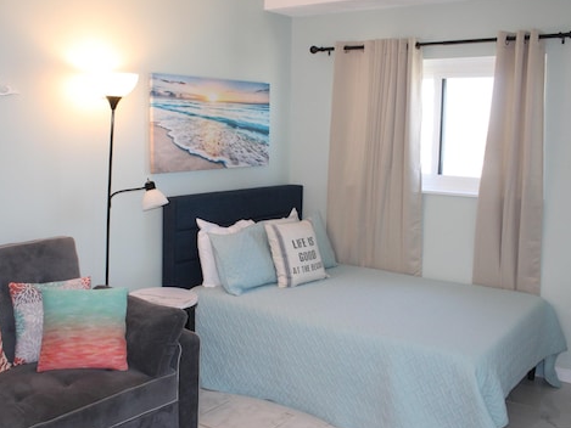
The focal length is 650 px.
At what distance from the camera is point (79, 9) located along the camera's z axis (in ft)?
11.1

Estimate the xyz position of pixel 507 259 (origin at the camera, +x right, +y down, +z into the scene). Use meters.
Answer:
(1.39, 0.29, 4.15)

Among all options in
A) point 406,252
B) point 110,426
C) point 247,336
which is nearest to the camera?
point 110,426

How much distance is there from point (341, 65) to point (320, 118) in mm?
431

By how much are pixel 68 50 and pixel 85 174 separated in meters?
0.66

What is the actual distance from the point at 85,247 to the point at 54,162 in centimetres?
51

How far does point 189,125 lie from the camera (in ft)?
13.4

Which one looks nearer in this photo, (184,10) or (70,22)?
(70,22)

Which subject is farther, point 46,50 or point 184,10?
point 184,10

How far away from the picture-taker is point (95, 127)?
3.52 m

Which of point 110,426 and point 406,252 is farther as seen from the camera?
point 406,252

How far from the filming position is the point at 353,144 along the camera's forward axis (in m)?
4.69

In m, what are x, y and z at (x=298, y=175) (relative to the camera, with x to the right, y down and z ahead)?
(0.10, -0.30, 5.05)

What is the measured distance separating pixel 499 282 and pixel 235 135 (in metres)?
1.99

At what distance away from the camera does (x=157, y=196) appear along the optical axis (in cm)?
344

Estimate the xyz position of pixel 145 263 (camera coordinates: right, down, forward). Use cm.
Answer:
(-86, 30, 390)

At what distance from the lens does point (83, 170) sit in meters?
3.47

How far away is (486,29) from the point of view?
420 cm

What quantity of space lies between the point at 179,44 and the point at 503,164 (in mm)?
2158

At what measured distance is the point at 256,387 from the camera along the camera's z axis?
3609mm

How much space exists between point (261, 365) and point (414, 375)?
91 centimetres

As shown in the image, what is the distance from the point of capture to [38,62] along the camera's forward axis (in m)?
3.19

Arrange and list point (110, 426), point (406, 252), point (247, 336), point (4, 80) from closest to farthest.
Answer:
point (110, 426) → point (4, 80) → point (247, 336) → point (406, 252)
